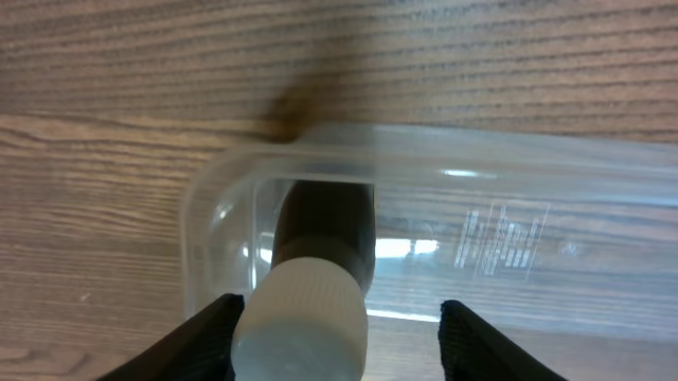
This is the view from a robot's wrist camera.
- How far does the camera sit from the spot at pixel column 614, row 22? Roughly is fine.
- 6in.
- Estimate how far the spot at pixel column 37, row 52 lies from the spot at pixel column 252, row 332 in the physical scene. Roughly is fine.
- 7in.
- Distance of the spot at pixel column 37, row 52 from the lens? Roughly is fine.
- 6in.
